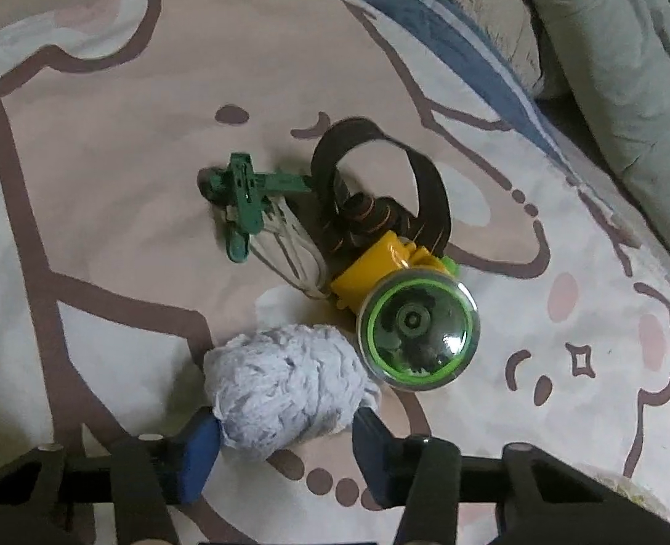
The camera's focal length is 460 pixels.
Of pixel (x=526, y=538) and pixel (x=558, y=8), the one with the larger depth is pixel (x=558, y=8).
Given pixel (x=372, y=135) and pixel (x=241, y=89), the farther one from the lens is pixel (x=241, y=89).
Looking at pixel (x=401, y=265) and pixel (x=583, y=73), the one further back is pixel (x=583, y=73).
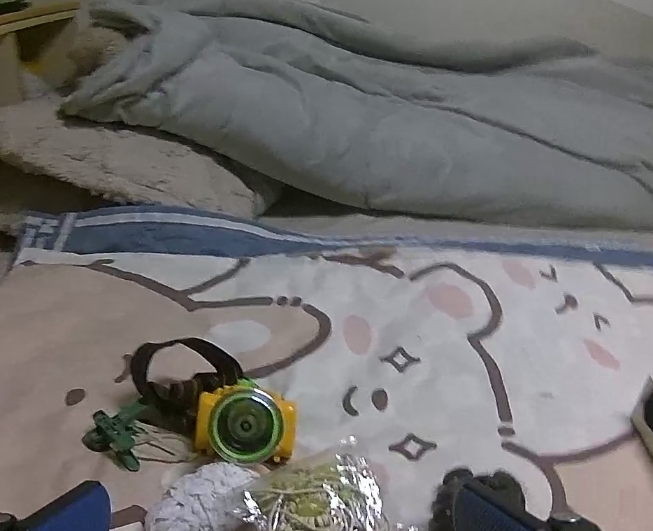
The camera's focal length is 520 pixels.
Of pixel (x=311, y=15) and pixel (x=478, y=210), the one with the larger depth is pixel (x=311, y=15).
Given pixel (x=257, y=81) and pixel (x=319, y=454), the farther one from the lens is pixel (x=257, y=81).
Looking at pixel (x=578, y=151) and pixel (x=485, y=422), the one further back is pixel (x=578, y=151).
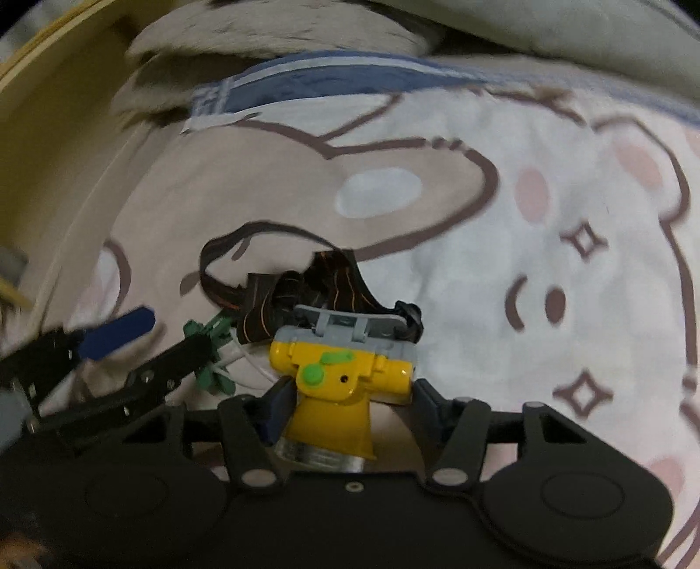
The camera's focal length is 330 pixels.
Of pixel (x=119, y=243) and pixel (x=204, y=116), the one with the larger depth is pixel (x=204, y=116).
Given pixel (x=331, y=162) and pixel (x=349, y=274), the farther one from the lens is pixel (x=331, y=162).
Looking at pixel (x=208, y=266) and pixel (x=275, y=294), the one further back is pixel (x=208, y=266).
